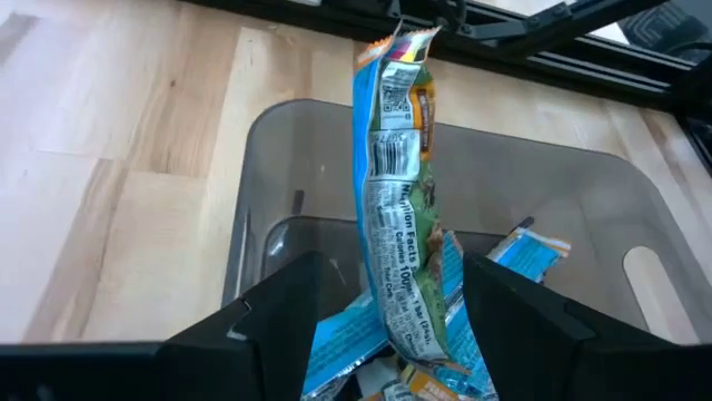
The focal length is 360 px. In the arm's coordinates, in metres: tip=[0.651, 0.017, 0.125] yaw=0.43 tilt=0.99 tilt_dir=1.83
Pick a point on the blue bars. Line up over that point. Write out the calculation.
Blue bars: at (345, 345)
Spot straight below the gripper: (370, 296)
Offset right in the image ≈ -0.001 m
Offset up in the image ≈ -0.009 m
Image right, in the arm's axes = (cos(yaw), sin(yaw)) = (cos(0.43), sin(0.43)) = (0.909, 0.417)
Image up, in the arm's axes = (-sin(yaw), cos(yaw)) = (-0.417, 0.909)
Move = offset right × image right + offset up × image up = -0.001 × (0.909, 0.417) + (-0.009) × (-0.417, 0.909) = (0.003, -0.009) m
Goal = tip + move = (0.651, 0.017) + (0.003, -0.009) = (0.654, 0.008) m
Distance to move = √(0.003² + (-0.009)²) = 0.009 m
Lined up before the move (within 0.02 m)? 0.009 < 0.02, so yes
